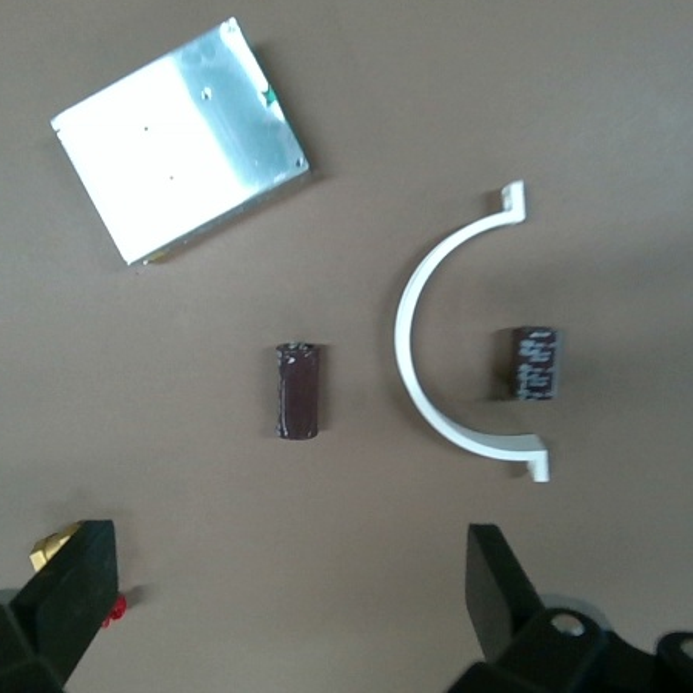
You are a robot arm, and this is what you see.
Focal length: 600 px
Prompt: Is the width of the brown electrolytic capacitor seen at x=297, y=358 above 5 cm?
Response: No.

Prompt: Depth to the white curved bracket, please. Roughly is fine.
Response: 41 cm.

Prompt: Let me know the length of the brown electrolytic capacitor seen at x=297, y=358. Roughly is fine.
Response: 7 cm.

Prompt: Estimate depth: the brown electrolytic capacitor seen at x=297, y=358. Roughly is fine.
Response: 40 cm.

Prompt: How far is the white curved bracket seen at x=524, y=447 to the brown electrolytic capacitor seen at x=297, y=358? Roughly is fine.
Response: 17 cm.

